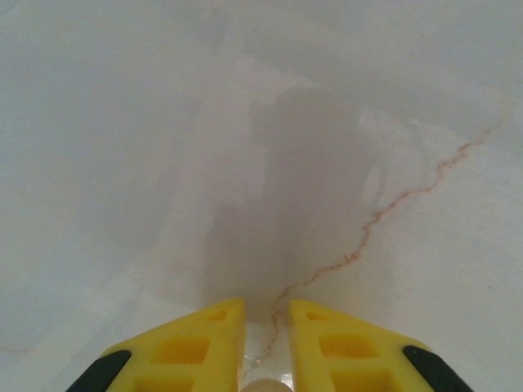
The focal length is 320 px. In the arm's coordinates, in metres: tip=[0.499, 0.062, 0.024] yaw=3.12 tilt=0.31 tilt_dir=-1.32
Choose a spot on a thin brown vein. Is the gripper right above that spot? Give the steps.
Thin brown vein: pixel (384, 214)
Going straight down, the gripper lands at: (267, 312)
Offset right in the image ≈ 0.031 m
Offset up in the image ≈ 0.031 m
Image right, in the arm's axes = (cos(yaw), sin(yaw)) = (cos(3.12), sin(3.12)) = (-1.000, 0.022)
Image up, in the arm's axes = (-sin(yaw), cos(yaw)) = (-0.022, -1.000)
Move = offset right * image right + offset up * image up = 0.031 * (-1.000, 0.022) + 0.031 * (-0.022, -1.000) = (-0.032, -0.030) m
Target = tip + move = (0.499, 0.062) + (-0.032, -0.030) = (0.467, 0.032) m
Length of the move = sqrt((-0.032)^2 + (-0.030)^2) = 0.044 m
Lined up (within 0.02 m)? 0.044 >= 0.02, so no
